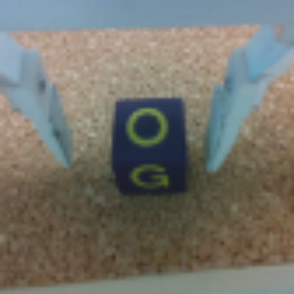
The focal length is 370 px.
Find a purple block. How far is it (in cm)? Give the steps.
Pixel: (155, 148)
Endpoints: (148, 99), (148, 190)
Apparent span = 190 - 99 = 91 px
Actual span: about 4.3 cm
Depth = focal length * actual span / apparent span = 370 * 4.3 / 91 = 17.5 cm
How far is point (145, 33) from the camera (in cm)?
24.8
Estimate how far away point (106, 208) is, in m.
0.186
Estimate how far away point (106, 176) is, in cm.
19.5
